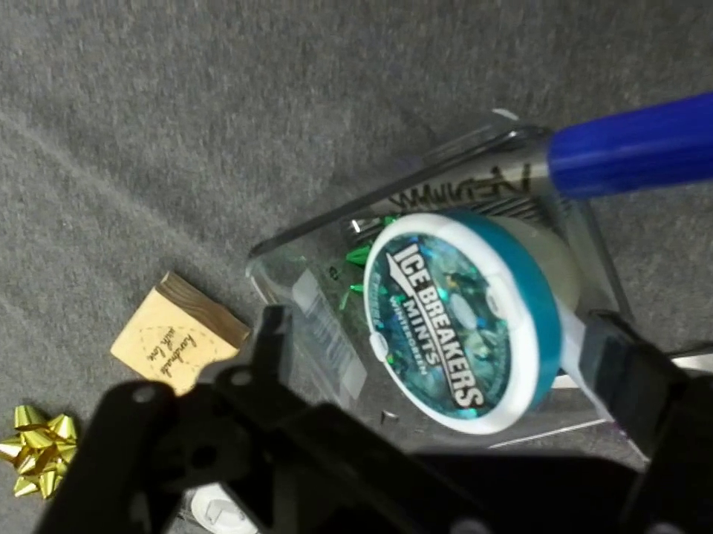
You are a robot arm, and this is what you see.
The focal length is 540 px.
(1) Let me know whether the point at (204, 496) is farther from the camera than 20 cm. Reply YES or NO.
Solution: YES
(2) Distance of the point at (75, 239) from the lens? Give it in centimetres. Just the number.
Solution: 28.0
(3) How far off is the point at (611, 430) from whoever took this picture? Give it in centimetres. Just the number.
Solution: 27.9
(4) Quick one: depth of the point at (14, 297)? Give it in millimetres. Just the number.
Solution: 305
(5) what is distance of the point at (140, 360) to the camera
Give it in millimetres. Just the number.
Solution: 277
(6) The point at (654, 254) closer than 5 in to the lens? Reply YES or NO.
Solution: NO
